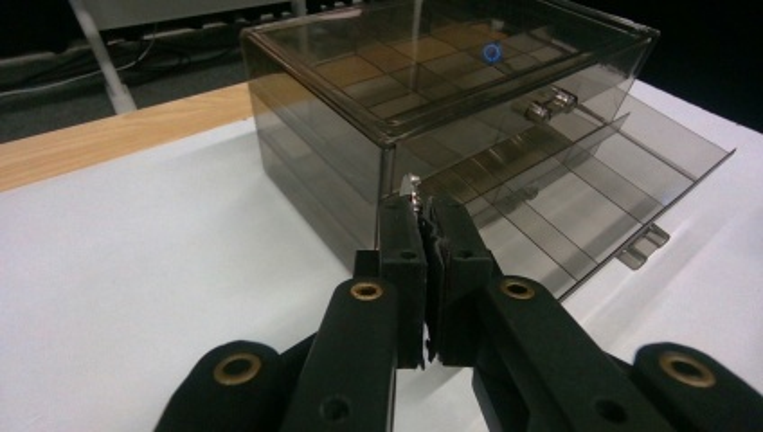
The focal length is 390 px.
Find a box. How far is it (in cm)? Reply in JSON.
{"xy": [465, 94], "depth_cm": 17.7}
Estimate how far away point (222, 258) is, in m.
0.23
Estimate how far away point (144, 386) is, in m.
0.18
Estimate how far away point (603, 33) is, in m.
0.26
